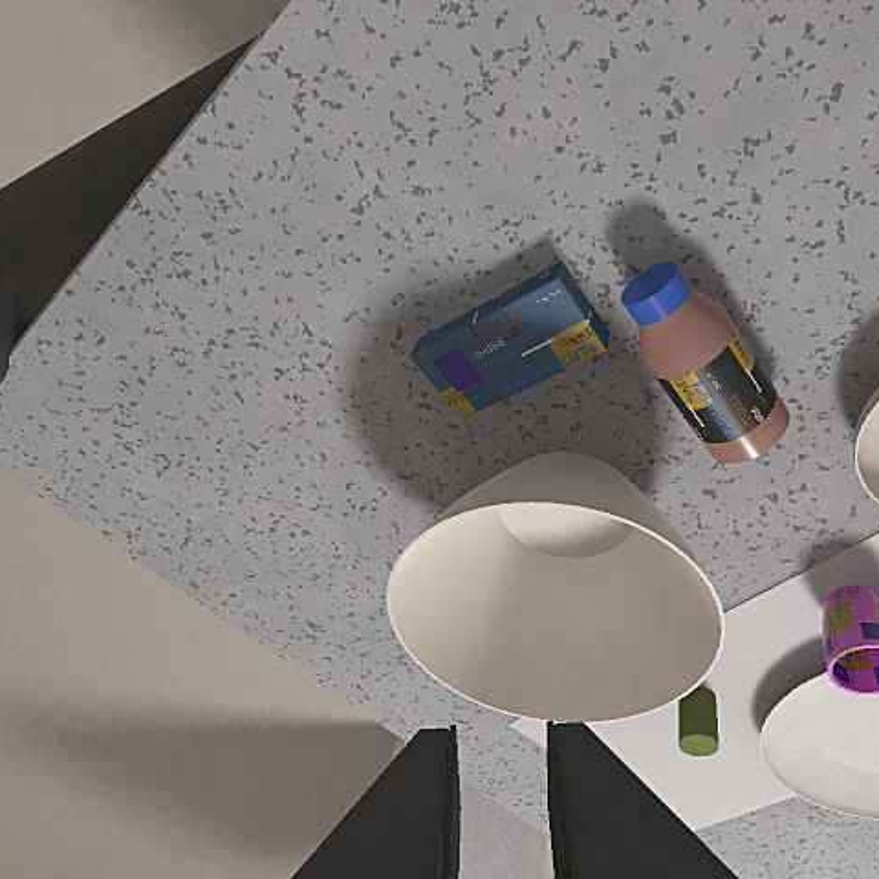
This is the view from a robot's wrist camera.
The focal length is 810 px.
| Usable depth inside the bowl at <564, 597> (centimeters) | 9 |
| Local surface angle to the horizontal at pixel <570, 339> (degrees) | 0 |
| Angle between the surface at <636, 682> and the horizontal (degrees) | 68 |
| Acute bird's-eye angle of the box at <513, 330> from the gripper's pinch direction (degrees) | 34 |
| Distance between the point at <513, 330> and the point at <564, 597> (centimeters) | 19 |
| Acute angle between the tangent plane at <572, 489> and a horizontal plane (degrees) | 69 |
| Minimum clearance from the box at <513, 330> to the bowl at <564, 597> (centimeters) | 4 |
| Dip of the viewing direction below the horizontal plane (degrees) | 49 |
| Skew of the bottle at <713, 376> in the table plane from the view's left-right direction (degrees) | 50 |
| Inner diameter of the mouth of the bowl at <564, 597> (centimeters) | 17 |
